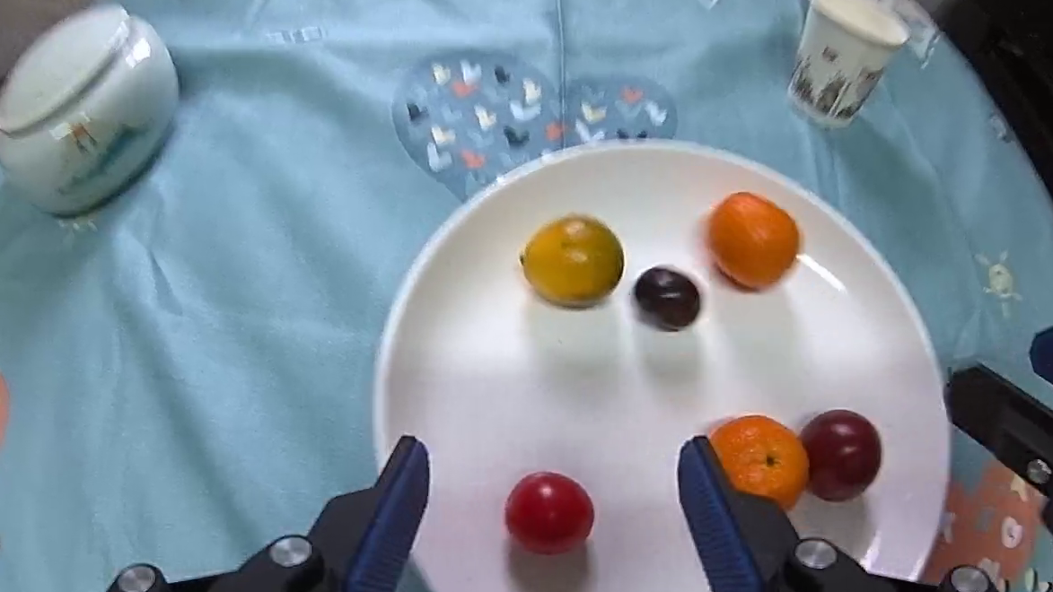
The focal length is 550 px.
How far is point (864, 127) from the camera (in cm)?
33.8
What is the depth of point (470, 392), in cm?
22.0
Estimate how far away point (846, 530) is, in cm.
20.8
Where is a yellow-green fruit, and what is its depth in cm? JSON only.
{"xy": [573, 261], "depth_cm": 22.2}
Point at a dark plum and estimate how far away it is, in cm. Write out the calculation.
Position in the image: (667, 297)
Edges: (636, 282), (697, 316)
Size in the image = sqrt((697 - 636)^2 + (316 - 282)^2) = 70 px
Actual size: about 3.0 cm
Distance = focal length * actual size / size in the image = 550 * 3.0 / 70 = 23.6 cm
